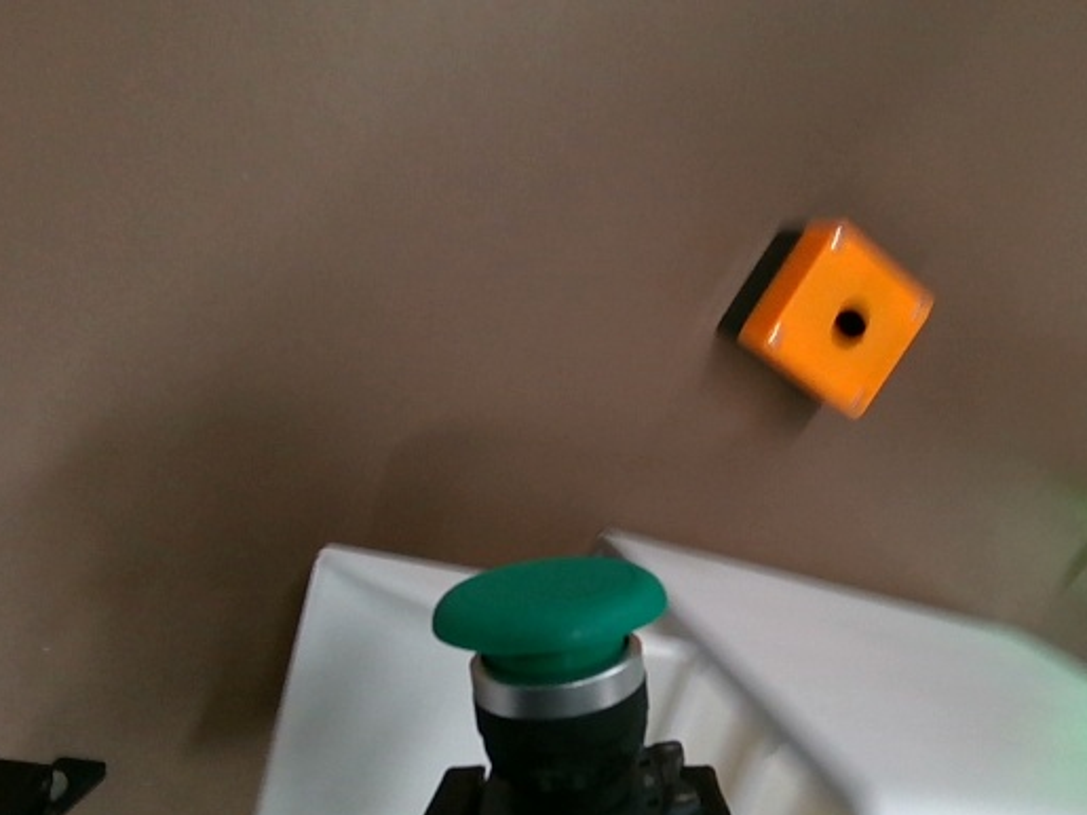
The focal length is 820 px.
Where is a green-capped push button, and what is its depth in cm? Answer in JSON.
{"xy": [547, 621], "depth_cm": 12.6}
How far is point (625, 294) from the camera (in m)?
0.453
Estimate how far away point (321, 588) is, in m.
0.373
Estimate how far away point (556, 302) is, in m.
0.443
